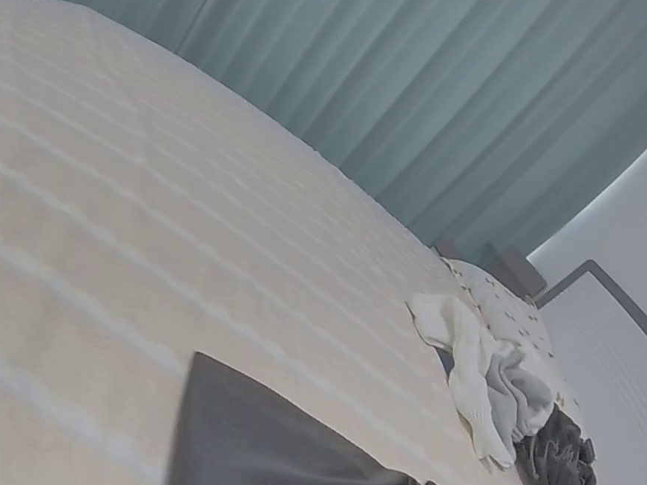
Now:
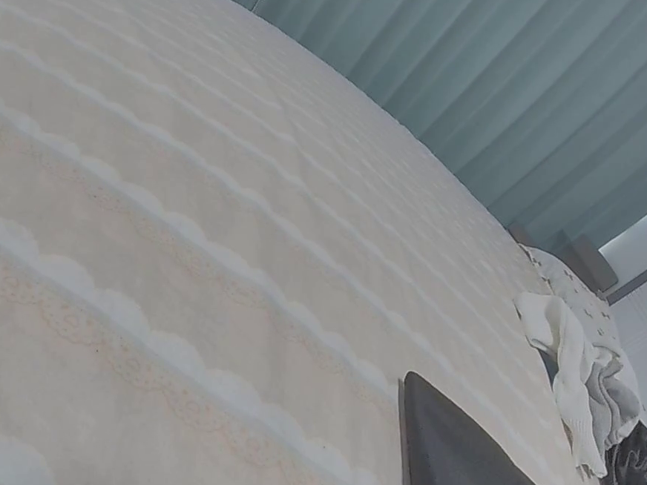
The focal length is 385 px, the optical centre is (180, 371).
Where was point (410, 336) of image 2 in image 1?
[230, 325]
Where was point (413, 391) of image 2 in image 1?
[200, 368]
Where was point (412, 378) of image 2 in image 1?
[199, 357]
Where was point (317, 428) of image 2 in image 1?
[68, 392]
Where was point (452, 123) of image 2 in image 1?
[373, 146]
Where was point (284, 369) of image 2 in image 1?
[45, 344]
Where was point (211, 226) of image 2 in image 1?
[11, 234]
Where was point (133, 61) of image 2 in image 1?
out of view
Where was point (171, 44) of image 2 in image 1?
[47, 84]
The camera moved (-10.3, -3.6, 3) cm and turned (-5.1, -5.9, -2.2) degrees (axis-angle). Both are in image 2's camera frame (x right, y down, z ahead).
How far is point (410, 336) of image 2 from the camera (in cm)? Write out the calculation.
In image 1: (230, 325)
Lens distortion: too large to triangulate
Estimated depth ≈ 26.5 cm
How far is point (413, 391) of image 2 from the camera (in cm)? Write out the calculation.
In image 1: (200, 368)
Lens distortion: too large to triangulate
Estimated depth ≈ 21.4 cm
